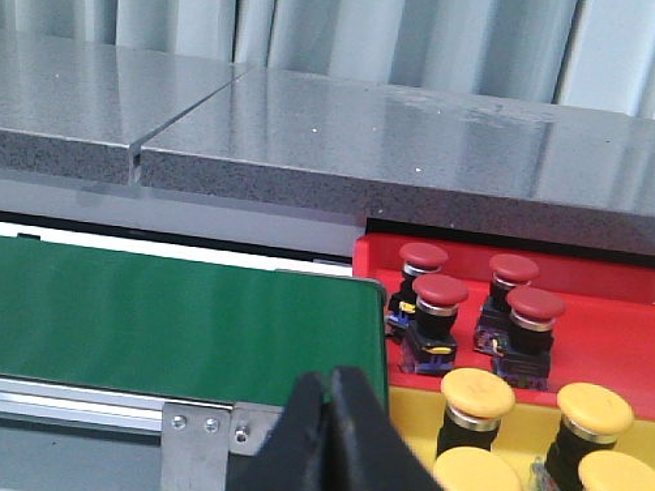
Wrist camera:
Operator: What depth would a depth sensor at the camera report for the bright red plastic tray near <645, 340>? Roughly is fine. Spell it out.
Robot: fifty-six centimetres
Operator: The bright red plastic tray near <645, 340> from pixel <258, 21>, distance? Roughly is fine. Spell it out.
Robot: eighty-nine centimetres
Operator: What's the z-distance of pixel <320, 426> from the camera? Roughly is fine. Spell it out.
Robot: nine centimetres
Operator: Depth reading at pixel <258, 21>? Roughly is fine. Spell it out.
Robot: one hundred eighteen centimetres
